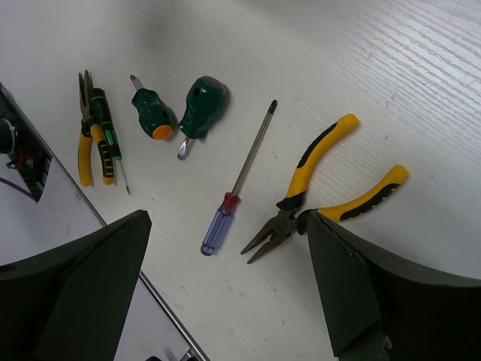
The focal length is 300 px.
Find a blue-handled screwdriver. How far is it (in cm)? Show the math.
Pixel: (222, 219)
Edge pixels: (206, 255), (276, 101)
Span in the image = sqrt((276 - 206)^2 + (255 - 101)^2) = 169 px
Real span: about 17.0 cm
Depth = focal length * real span / span in the image = 300 * 17.0 / 169 = 30.2 cm
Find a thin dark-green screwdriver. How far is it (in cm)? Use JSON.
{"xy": [99, 104], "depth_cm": 38.6}
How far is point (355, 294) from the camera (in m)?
0.091
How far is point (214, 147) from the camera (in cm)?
30.4
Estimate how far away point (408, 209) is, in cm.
21.3
